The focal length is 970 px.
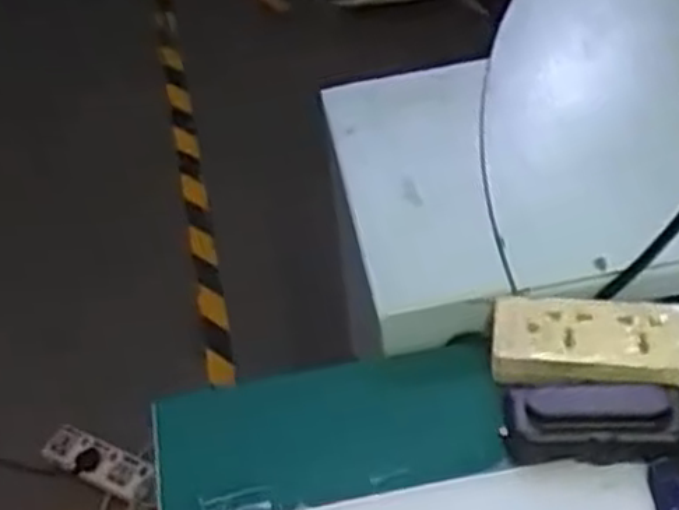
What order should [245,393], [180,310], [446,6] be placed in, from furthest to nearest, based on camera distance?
1. [446,6]
2. [180,310]
3. [245,393]

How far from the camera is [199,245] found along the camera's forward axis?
6.404 ft

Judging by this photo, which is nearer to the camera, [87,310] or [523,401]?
[523,401]

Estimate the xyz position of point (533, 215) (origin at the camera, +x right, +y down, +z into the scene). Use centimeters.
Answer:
(17.6, -3.5, 88.4)

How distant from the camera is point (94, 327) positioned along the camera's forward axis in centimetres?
213.1

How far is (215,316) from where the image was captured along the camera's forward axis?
183.5 centimetres

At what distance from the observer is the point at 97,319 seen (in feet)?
6.995

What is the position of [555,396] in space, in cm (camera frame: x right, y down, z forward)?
(13.3, 8.7, 59.9)

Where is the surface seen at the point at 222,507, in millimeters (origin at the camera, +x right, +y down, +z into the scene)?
(-71, 154, 587)

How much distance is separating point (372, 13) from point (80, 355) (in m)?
1.068

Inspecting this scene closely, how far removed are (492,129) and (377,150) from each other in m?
0.098

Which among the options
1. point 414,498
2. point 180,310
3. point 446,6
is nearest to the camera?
point 414,498

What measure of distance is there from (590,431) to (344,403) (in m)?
0.156

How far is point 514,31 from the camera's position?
0.849 m

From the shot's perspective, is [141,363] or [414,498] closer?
[414,498]

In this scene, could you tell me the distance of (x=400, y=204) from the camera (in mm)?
837

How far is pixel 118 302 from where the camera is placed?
210.1 centimetres

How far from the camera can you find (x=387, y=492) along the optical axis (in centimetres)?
58.1

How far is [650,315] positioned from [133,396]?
165.0cm

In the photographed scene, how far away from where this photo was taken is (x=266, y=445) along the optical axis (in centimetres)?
61.7

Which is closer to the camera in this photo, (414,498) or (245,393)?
(414,498)

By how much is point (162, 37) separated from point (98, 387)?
3.195 feet

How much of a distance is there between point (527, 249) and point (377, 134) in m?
0.193
